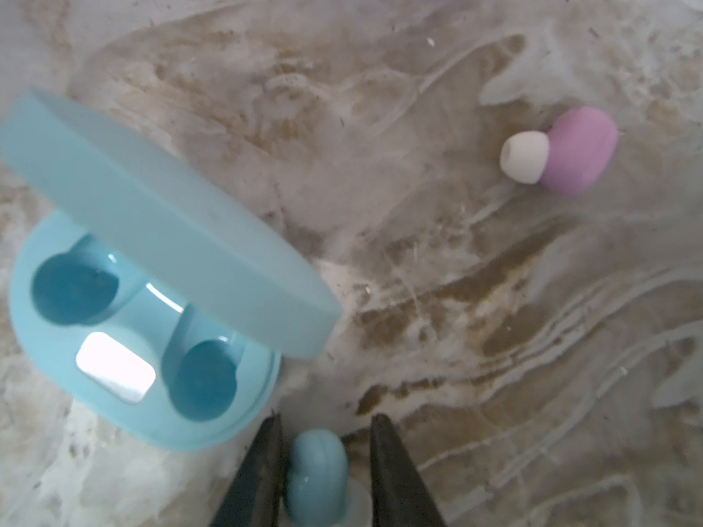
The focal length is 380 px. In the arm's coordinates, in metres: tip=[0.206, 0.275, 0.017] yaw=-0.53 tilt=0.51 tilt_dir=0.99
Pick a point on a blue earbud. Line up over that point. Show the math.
Blue earbud: at (316, 476)
Spot straight below the gripper: (322, 437)
Error right in the picture ≈ -0.002 m
Error up in the picture ≈ -0.005 m
Picture right, in the arm's axes = (cos(yaw), sin(yaw)) = (cos(-0.53), sin(-0.53)) = (0.863, -0.506)
Picture up, in the arm's axes = (-sin(yaw), cos(yaw)) = (0.506, 0.863)
Move = error right × picture right + error up × picture up = -0.002 × (0.863, -0.506) + (-0.005) × (0.506, 0.863) = (-0.004, -0.003) m
Goal = tip + move = (0.206, 0.275) + (-0.004, -0.003) = (0.202, 0.272) m
Distance to move = √((-0.004)² + (-0.003)²) = 0.005 m
Lined up to begin with (within 0.02 m)? 0.005 < 0.02, so yes
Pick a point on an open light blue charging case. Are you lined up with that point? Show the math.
Open light blue charging case: at (124, 355)
Spot straight below the gripper: (322, 437)
Error right in the picture ≈ -0.042 m
Error up in the picture ≈ 0.024 m
Picture right, in the arm's axes = (cos(yaw), sin(yaw)) = (cos(-0.53), sin(-0.53)) = (0.863, -0.506)
Picture up, in the arm's axes = (-sin(yaw), cos(yaw)) = (0.506, 0.863)
Move = error right × picture right + error up × picture up = -0.042 × (0.863, -0.506) + 0.024 × (0.506, 0.863) = (-0.024, 0.042) m
Goal = tip + move = (0.206, 0.275) + (-0.024, 0.042) = (0.182, 0.317) m
Distance to move = √((-0.024)² + 0.042²) = 0.048 m
Lined up (within 0.02 m)? 0.048 ≥ 0.02, so no
